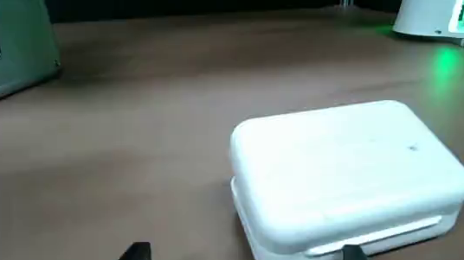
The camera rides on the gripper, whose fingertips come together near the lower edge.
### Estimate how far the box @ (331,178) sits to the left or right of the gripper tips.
I need to move sideways to line up with the box @ (331,178), and the move is 37 millimeters right.

